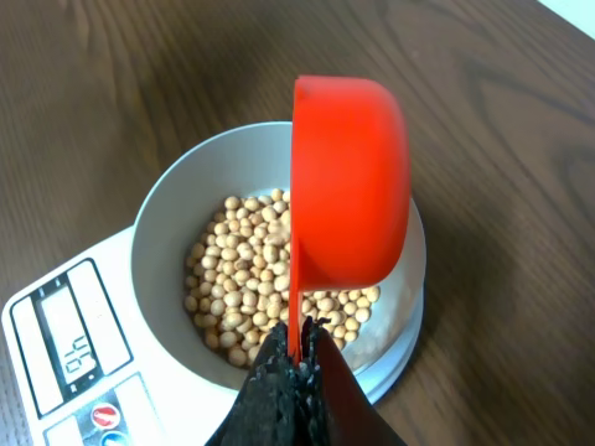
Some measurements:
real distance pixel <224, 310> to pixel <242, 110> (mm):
173
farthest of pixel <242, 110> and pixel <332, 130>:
pixel <242, 110>
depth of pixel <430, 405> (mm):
214
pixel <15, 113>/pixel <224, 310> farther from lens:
pixel <15, 113>
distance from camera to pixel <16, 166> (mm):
287
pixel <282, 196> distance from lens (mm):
217
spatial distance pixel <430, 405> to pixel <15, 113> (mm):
360
